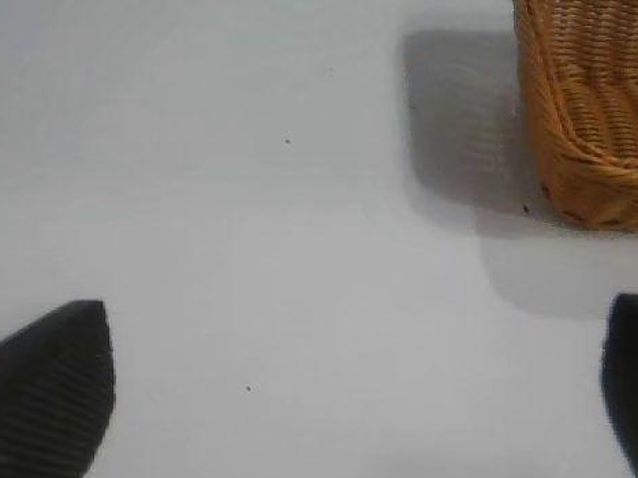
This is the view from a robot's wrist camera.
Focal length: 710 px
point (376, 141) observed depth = 19.2 inches
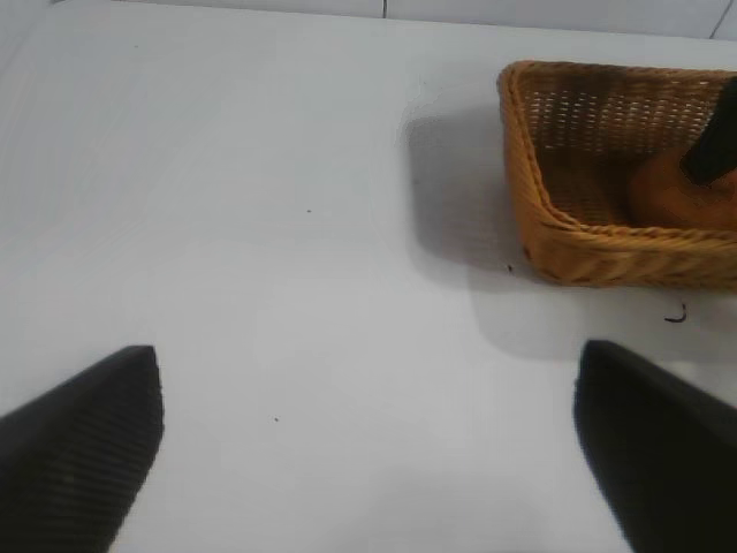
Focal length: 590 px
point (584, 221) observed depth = 19.1 inches
